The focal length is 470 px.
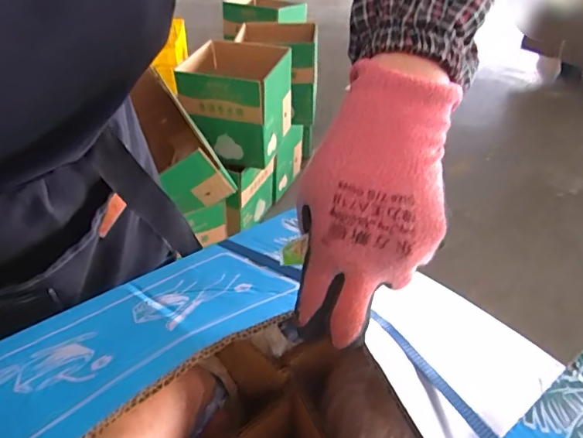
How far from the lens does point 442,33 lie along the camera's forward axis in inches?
9.77

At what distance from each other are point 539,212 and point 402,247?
190.3 cm

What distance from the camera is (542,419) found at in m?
0.274

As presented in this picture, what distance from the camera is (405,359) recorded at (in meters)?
0.287

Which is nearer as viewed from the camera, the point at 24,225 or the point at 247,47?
the point at 24,225

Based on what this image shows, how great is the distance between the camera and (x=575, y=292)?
171.5 centimetres

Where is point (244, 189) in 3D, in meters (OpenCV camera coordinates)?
(-0.149, -0.092, 1.506)

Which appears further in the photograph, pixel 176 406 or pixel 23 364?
pixel 23 364

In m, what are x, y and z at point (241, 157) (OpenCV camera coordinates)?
(-0.155, -0.191, 1.465)

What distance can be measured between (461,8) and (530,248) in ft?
6.153

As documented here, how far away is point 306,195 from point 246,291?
0.361ft

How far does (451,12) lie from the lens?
250 millimetres

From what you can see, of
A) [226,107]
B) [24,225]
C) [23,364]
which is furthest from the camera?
[226,107]

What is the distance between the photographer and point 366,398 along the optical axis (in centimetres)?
33.5

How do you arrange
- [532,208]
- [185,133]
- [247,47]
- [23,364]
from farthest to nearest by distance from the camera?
[532,208] → [247,47] → [185,133] → [23,364]

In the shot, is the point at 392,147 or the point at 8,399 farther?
the point at 8,399

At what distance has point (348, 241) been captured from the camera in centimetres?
25.2

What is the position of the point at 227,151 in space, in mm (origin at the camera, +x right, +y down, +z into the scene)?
(-196, -208, 1455)

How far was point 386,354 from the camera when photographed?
29.4 centimetres

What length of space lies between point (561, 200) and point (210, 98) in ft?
4.668

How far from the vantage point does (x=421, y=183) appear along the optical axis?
0.823ft

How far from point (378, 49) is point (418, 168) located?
67 mm

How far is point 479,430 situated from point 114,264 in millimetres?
352
